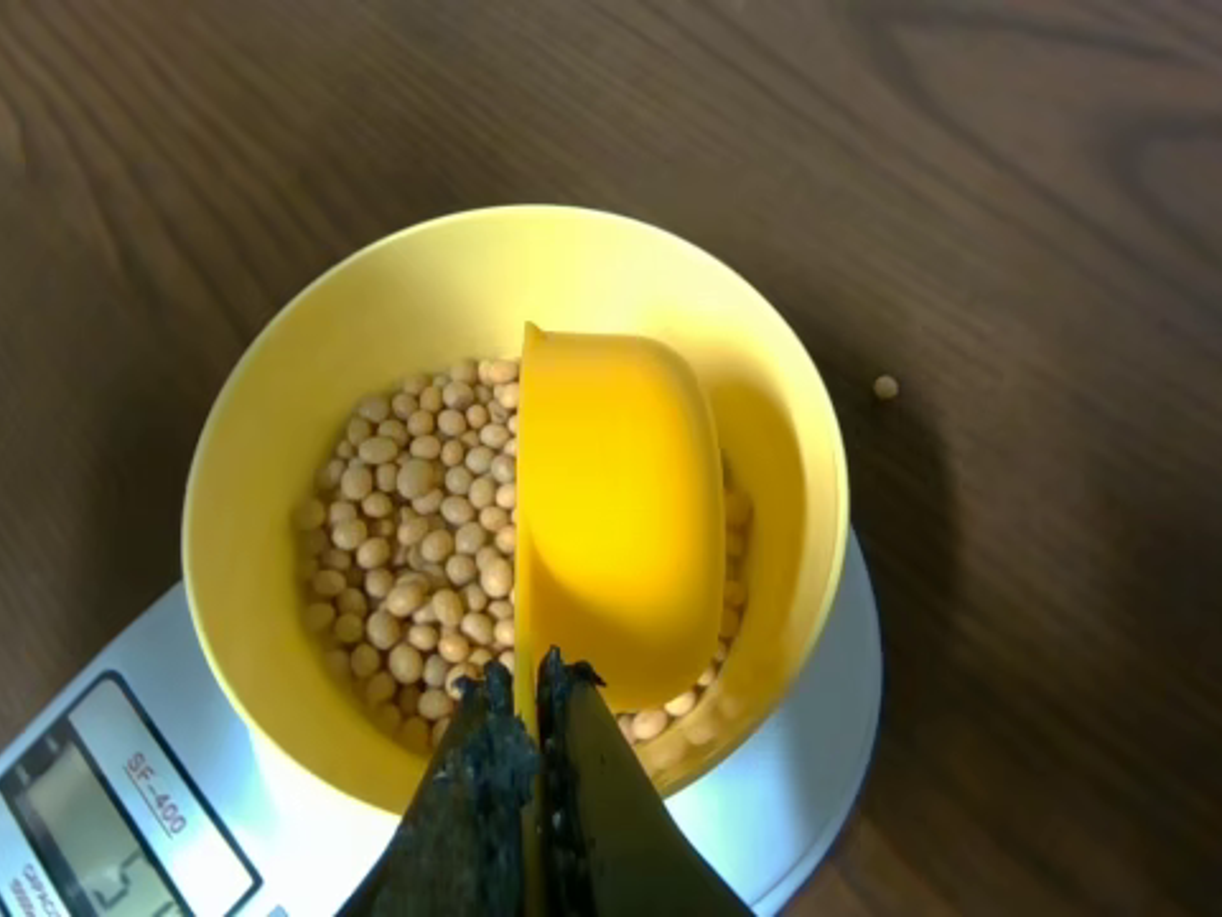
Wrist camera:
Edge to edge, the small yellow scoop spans 2.9 cm.
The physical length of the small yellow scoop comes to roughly 5.5 cm.
